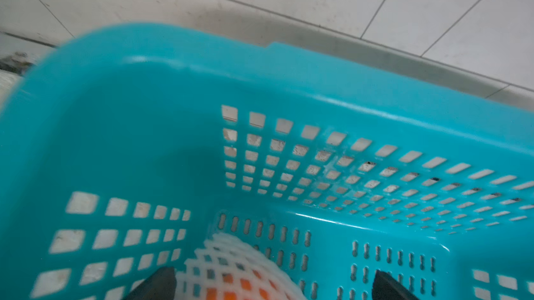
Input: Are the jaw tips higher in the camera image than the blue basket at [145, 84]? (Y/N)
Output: N.
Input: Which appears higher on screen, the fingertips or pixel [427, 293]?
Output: The fingertips.
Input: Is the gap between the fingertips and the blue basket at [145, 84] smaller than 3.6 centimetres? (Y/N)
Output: N.
